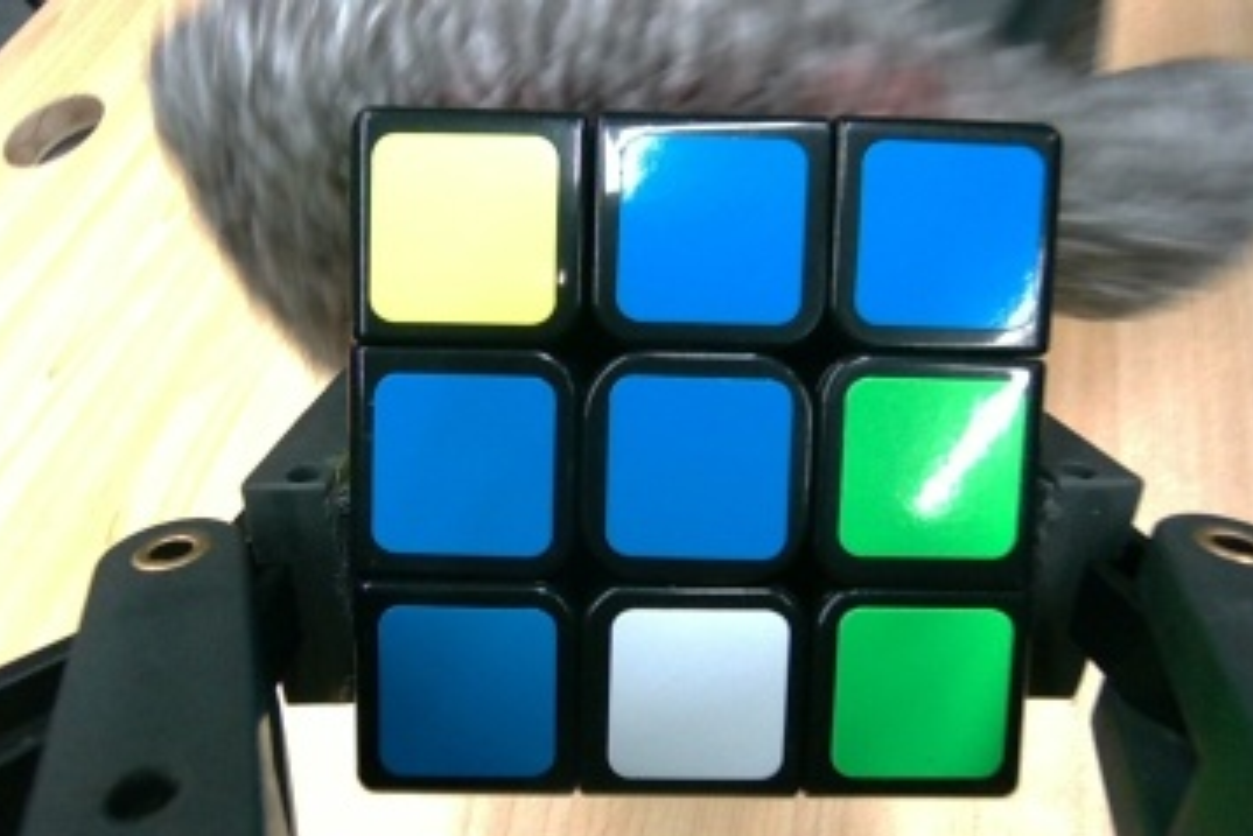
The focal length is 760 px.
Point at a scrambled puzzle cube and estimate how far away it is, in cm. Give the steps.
Pixel: (701, 316)
Edges: (350, 448), (1032, 458)
Size in pixels = √((1032 - 350)² + (458 - 448)²) = 682 px
Real size ≈ 6.3 cm
Depth = focal length × real size / size in pixels = 760 × 6.3 / 682 = 7.0 cm
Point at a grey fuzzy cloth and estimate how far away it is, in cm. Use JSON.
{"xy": [1184, 131], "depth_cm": 9.3}
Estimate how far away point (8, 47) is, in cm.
40.6
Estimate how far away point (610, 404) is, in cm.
6.9
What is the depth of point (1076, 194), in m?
0.094
